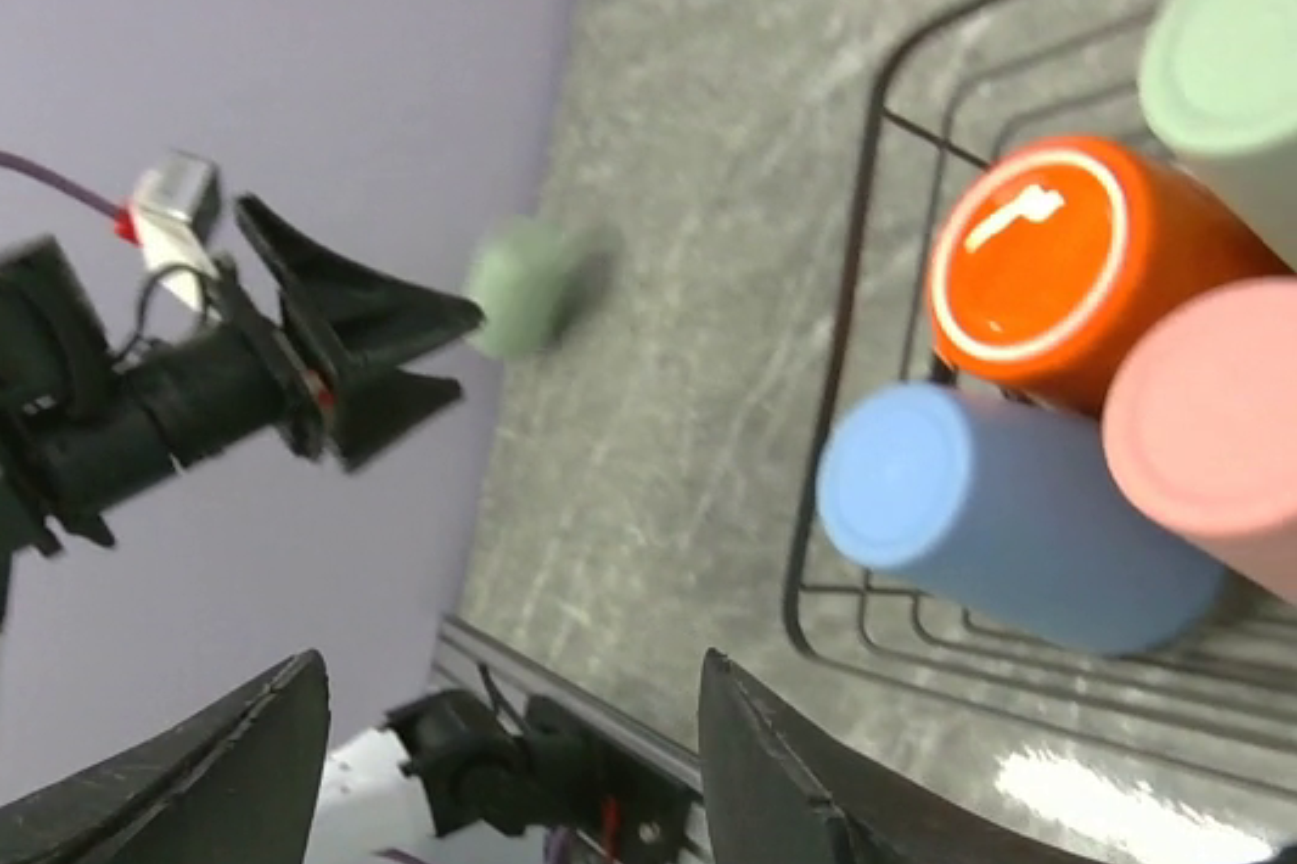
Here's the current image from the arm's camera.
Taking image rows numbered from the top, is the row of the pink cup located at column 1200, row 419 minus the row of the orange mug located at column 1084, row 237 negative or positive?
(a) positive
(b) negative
(a)
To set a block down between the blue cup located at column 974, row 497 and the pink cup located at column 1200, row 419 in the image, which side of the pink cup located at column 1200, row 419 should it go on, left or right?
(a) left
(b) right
(a)
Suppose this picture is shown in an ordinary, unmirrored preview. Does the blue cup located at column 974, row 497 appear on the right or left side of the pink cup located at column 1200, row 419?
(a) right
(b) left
(b)
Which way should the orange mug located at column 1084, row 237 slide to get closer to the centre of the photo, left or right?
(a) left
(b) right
(a)
